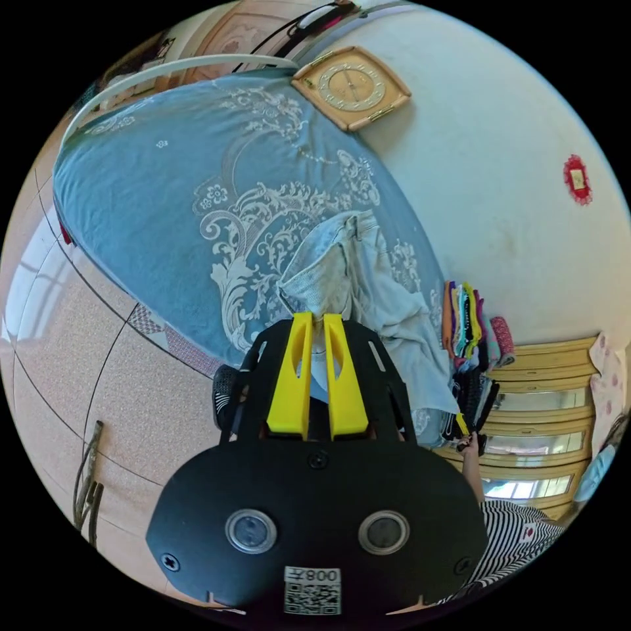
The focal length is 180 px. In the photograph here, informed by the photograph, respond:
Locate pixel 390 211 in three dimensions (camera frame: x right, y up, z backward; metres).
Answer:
(0.331, 0.505, -0.727)

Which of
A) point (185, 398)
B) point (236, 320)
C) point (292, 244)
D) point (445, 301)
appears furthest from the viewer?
point (445, 301)

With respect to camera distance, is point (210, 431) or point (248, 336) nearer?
point (248, 336)

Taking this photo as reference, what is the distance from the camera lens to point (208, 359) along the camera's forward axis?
808 millimetres

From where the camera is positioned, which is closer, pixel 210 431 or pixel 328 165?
pixel 328 165

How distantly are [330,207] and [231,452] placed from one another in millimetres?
583

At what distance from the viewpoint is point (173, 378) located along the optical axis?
2.281ft

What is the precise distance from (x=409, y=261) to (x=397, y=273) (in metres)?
0.168

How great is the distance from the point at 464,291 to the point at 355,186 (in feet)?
3.586

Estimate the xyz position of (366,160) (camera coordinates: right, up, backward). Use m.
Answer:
(0.229, 0.761, -0.661)

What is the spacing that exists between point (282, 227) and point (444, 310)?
3.999ft

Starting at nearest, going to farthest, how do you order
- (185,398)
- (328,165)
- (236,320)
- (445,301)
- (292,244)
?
(236,320) → (292,244) → (328,165) → (185,398) → (445,301)

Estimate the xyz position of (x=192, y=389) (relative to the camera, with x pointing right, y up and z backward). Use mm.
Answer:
(-610, -328, -746)

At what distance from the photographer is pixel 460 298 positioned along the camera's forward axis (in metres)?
1.082

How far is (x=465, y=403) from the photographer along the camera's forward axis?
40.90 inches

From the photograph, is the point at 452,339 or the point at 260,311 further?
the point at 452,339

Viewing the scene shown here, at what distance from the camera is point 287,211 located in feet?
1.284

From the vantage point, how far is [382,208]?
2.271 feet

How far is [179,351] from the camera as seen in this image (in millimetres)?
733

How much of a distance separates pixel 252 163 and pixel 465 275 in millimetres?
1519

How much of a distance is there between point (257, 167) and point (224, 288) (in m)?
0.316

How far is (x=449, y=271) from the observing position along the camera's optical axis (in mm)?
1178

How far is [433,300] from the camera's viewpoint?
3.292 feet
